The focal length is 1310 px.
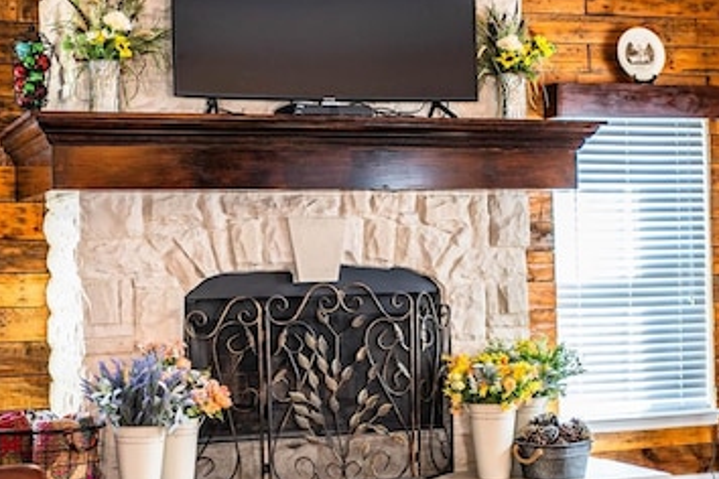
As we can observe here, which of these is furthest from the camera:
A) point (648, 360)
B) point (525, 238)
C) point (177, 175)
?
point (648, 360)

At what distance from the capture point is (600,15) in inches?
270

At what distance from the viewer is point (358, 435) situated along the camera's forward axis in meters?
5.45

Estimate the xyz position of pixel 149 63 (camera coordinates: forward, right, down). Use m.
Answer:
(5.17, -0.83, -0.70)

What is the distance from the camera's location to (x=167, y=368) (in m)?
4.84

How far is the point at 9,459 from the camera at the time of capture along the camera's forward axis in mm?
4694

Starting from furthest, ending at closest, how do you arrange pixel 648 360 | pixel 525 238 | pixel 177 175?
pixel 648 360
pixel 525 238
pixel 177 175

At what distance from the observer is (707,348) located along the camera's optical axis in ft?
23.3

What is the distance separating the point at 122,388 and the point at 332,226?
1.15 m

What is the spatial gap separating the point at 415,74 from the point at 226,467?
71.7 inches

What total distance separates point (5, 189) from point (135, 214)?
2.60ft

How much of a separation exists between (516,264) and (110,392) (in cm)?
195

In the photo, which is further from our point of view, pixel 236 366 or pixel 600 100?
pixel 600 100

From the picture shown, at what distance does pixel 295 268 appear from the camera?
534cm

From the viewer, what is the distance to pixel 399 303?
5.57 meters

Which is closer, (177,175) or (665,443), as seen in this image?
(177,175)

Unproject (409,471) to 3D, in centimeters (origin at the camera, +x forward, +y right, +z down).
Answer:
(548, 21, 97)

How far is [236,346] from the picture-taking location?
529 cm

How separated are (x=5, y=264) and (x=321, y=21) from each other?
170 cm

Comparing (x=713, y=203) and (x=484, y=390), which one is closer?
(x=484, y=390)

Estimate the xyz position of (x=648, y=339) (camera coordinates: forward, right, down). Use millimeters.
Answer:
(6998, 1507, 526)

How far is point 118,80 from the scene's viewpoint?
5.00 meters

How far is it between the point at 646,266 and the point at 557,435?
187 cm
